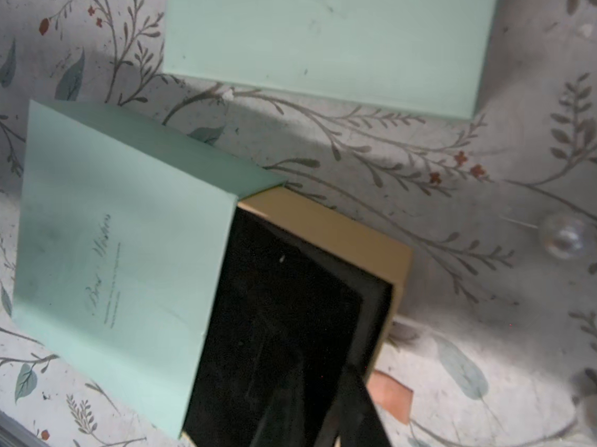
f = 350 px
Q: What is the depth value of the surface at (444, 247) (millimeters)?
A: Around 120 millimeters.
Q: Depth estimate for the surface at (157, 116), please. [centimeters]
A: I'd estimate 15.8 centimeters.
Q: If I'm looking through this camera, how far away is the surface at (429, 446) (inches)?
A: Its depth is about 5.5 inches.
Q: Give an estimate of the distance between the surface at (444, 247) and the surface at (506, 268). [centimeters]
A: My estimate is 2.0 centimeters.
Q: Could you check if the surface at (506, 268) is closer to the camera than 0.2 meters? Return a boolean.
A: True
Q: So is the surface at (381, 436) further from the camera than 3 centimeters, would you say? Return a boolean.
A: True
